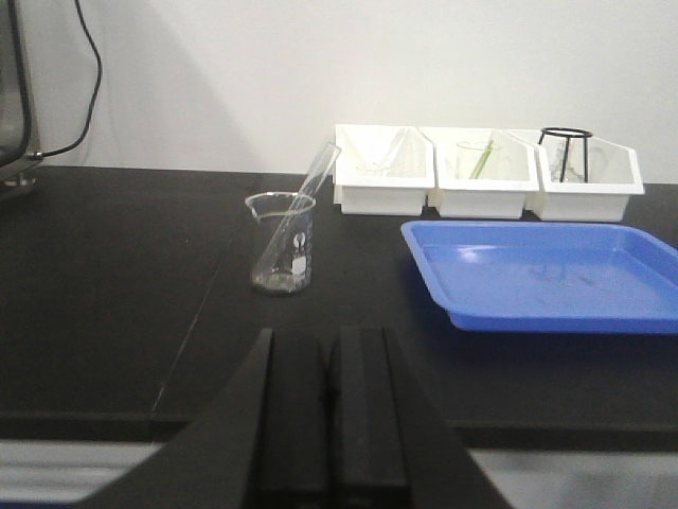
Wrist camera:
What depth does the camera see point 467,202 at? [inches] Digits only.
32.8

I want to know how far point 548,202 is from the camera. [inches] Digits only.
32.5

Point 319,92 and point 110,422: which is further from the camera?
point 319,92

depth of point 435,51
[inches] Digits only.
40.0

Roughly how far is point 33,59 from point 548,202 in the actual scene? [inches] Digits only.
38.2

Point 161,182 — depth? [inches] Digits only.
39.2

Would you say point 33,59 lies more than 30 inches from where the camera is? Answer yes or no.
yes

